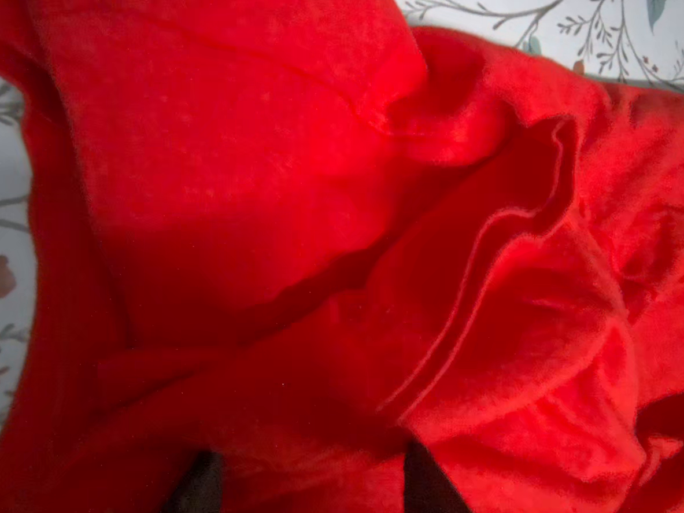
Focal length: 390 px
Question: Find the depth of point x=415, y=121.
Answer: 0.120 m

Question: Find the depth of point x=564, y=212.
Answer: 0.116 m

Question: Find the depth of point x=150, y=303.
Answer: 0.088 m

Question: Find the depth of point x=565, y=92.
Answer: 0.142 m

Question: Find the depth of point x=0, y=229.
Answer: 0.096 m

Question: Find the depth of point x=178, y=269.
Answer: 0.087 m

